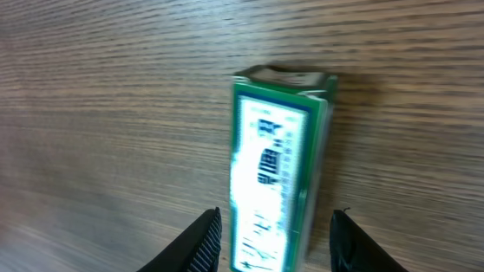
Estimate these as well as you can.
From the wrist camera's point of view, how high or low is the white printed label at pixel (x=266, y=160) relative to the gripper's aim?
Up by 1.8 cm
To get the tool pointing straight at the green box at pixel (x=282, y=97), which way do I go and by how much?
Right by 0.2 cm; up by 4.1 cm
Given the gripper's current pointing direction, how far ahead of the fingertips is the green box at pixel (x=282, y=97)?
About 1.0 cm
